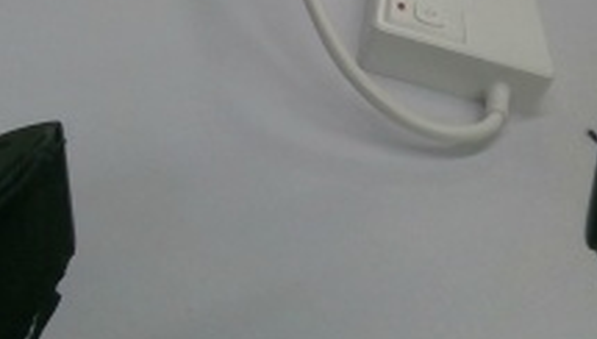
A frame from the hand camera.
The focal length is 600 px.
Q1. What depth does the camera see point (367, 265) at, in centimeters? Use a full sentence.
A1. The depth of point (367, 265) is 21 centimeters.

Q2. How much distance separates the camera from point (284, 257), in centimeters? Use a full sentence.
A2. The depth of point (284, 257) is 20 centimeters.

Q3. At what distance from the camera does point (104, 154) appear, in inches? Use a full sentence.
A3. Point (104, 154) is at a depth of 8 inches.

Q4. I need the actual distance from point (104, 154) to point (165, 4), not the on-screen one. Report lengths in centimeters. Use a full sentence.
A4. The distance of point (104, 154) from point (165, 4) is about 10 centimeters.

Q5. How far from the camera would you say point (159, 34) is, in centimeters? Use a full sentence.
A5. Point (159, 34) is at a depth of 27 centimeters.

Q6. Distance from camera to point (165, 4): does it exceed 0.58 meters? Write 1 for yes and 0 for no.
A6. 0

